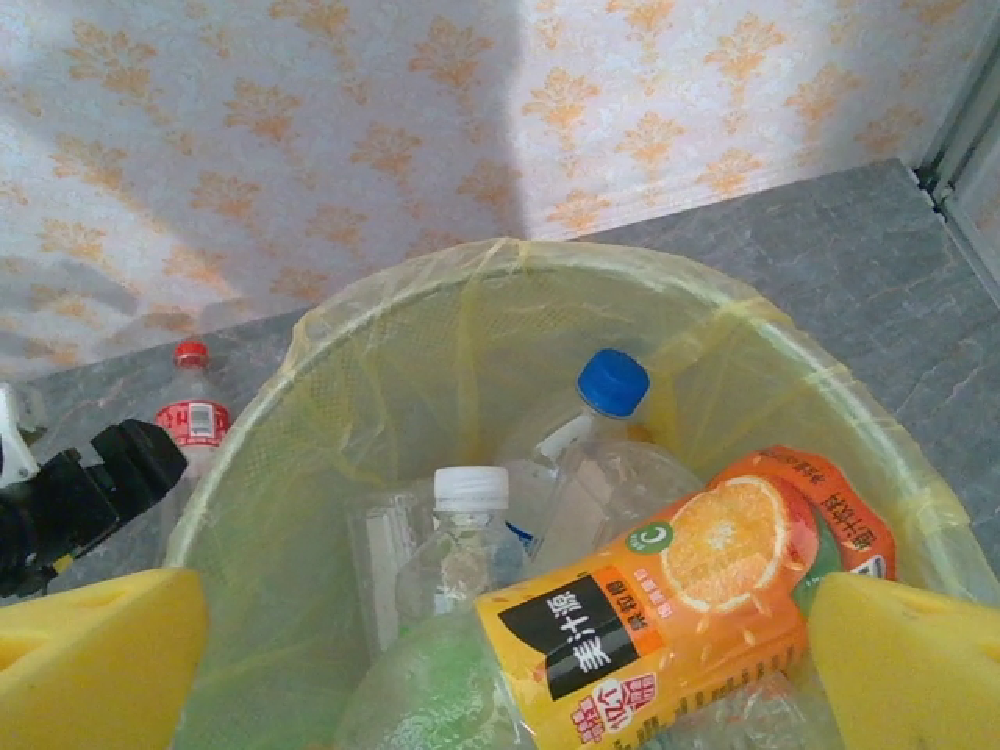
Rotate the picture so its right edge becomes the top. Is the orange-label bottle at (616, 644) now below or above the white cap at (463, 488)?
Above
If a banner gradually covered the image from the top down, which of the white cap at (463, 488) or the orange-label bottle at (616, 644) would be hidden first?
The white cap
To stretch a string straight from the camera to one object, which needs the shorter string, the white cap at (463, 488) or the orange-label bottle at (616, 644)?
The orange-label bottle
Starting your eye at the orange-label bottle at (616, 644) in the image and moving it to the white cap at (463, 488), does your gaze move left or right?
Left
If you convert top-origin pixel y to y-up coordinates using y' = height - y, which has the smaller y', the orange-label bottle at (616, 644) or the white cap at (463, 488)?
The orange-label bottle
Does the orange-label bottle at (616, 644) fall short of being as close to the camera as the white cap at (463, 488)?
No
